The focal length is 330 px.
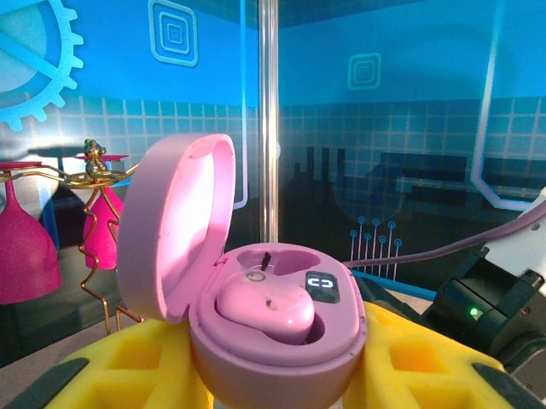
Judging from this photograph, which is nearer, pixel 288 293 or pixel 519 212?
pixel 288 293

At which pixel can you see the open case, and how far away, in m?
(275, 340), 0.062 m

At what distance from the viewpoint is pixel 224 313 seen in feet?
0.216

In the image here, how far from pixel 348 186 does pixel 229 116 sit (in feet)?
1.109

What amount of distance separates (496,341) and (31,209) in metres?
0.595

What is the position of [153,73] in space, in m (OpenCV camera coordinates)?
(-0.231, -0.253, 0.641)

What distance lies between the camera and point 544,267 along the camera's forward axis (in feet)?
0.684

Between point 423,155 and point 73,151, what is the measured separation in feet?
2.203

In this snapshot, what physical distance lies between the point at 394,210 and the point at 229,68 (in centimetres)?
51.2

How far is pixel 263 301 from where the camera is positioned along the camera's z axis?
6.5cm

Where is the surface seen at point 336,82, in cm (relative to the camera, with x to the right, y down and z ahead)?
(15.1, -29.0, 78.8)

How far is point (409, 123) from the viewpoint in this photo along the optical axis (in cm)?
71.0

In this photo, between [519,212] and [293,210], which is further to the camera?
[293,210]

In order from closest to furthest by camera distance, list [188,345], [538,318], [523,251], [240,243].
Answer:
[188,345]
[538,318]
[523,251]
[240,243]

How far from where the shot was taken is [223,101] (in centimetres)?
78.9

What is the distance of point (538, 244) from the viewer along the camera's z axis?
0.721 feet

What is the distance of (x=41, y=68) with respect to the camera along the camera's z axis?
499 mm

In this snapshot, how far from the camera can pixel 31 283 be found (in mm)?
419
